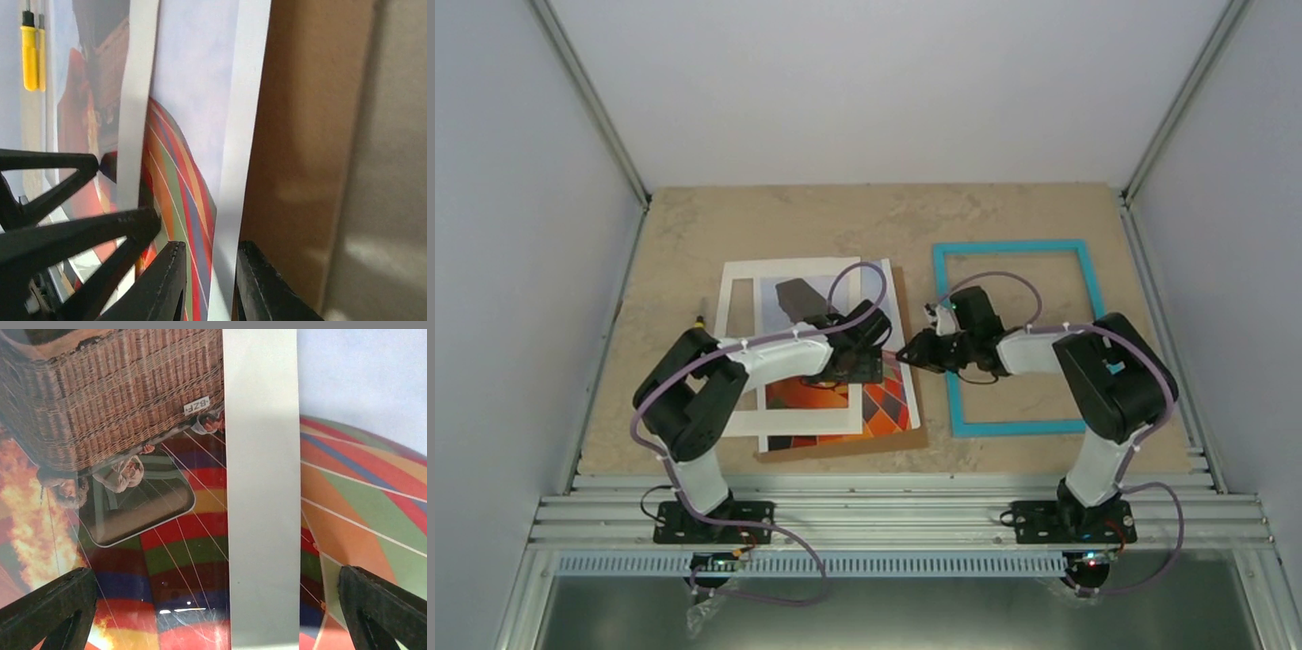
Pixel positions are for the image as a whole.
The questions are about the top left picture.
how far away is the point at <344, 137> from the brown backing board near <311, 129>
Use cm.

1.0 centimeters

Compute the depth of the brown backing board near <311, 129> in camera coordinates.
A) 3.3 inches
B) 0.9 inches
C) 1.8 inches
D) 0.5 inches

A

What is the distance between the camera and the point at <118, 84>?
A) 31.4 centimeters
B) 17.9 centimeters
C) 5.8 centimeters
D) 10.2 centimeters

B

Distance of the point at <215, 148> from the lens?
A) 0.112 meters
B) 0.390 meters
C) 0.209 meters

A

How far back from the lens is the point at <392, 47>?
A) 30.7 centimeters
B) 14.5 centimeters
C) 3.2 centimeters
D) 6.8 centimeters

D

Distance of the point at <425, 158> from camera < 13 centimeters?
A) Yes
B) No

A

